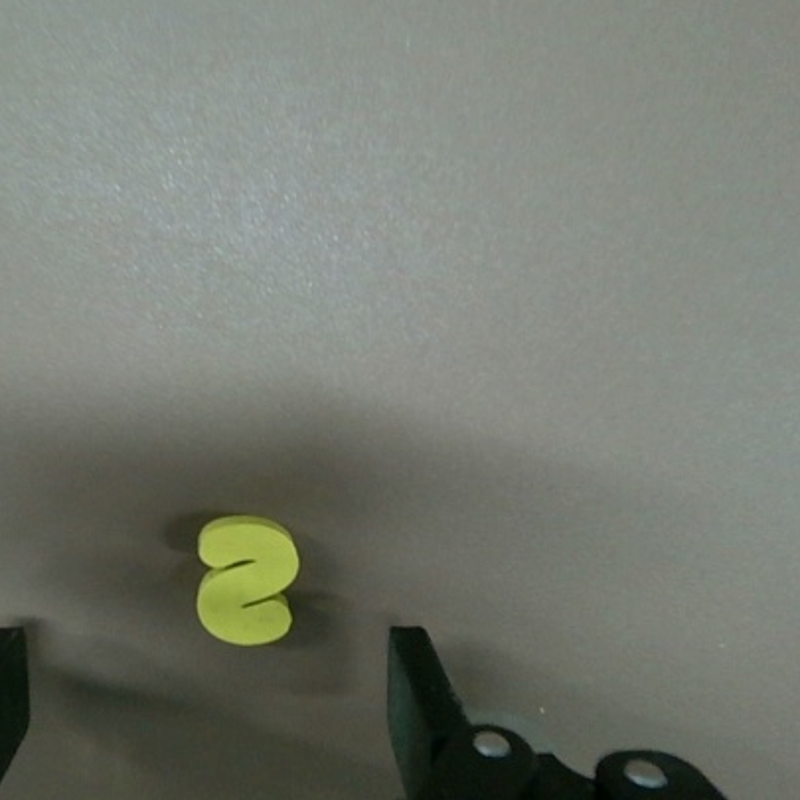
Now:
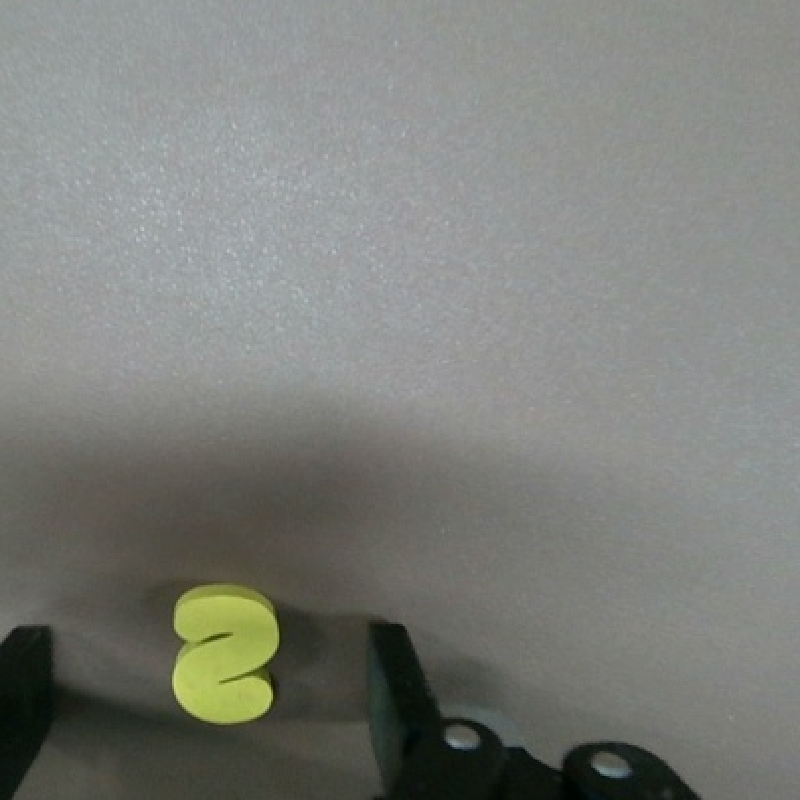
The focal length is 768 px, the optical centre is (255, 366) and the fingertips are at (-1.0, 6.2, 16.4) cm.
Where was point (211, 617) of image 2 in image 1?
[235, 544]
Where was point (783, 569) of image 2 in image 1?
[777, 553]
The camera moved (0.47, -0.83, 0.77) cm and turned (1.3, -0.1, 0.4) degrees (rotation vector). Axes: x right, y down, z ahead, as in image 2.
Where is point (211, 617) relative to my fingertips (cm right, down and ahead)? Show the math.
Same point in image 1: (235, 544)
Lens distortion: small
Corrected for the turn = (235, 544) rotated by (-1.3, 0.1, -0.4) degrees = (238, 563)
Parallax in y = 563 − 617 = -54 px
Pixels from centre = 563 − 366 = 197 px
Depth = (focal length × move down − pixels from centre × move ahead) / parallax = (768 × (-0.83) − 197 × 0.77) / (-54) = (-637.44 − 151.69) / (-54) = -789.13 / (-54) = 14.6 cm
Right of the camera = (x − centre x) × depth / focal length = (211 − 255) × 14.6 / 768 = -0.8 cm
Down from the camera = (y − centre y) × depth / focal length = (617 − 366) × 14.6 / 768 = 4.8 cm
Offset = (right, down, depth) − fingertips = (-0.8, 4.8, 14.6) − (-1.0, 6.2, 16.4) = (0.2, -1.4, -1.8) cm
Between the fingers? maybe
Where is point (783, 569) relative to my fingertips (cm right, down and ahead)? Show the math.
Same point in image 1: (777, 553)
Lens distortion: small
Corrected for the turn = (777, 553) rotated by (-1.3, 0.1, -0.4) degrees = (783, 568)
Parallax in y = 568 − 569 = -1 px, too small to triangulate
Estimated depth ≈ 15.2 cm
Right of the camera ≈ 10.6 cm
Down from the camera ≈ 4.1 cm
Offset = (right, down, depth) − fingertips = (10.6, 4.1, 15.2) − (-1.0, 6.2, 16.4) = (11.6, -2.1, -1.2) cm
Between the fingers? no
